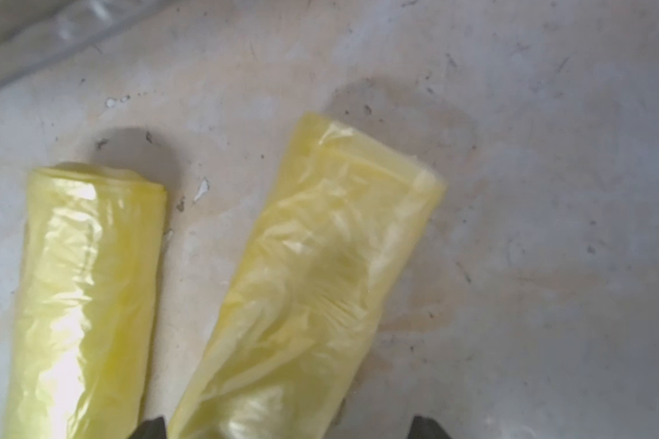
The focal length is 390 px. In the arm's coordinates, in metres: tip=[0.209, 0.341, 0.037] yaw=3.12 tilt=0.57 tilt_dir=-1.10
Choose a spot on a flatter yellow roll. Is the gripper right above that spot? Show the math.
Flatter yellow roll: at (307, 314)
Spot straight below the gripper: (293, 428)
Offset right in the image ~ 0.004 m
Offset up in the image ~ 0.027 m
Image right, in the arm's axes = (cos(yaw), sin(yaw)) = (cos(3.12), sin(3.12)) = (-1.000, 0.022)
Image up, in the arm's axes = (-sin(yaw), cos(yaw)) = (-0.022, -1.000)
Move = offset right * image right + offset up * image up = 0.004 * (-1.000, 0.022) + 0.027 * (-0.022, -1.000) = (-0.005, -0.027) m
New position = tip + move = (0.209, 0.341) + (-0.005, -0.027) = (0.204, 0.314) m
Length of the move = sqrt((-0.005)**2 + (-0.027)**2) = 0.027 m
Lined up (within 0.02 m)? 0.027 >= 0.02, so no
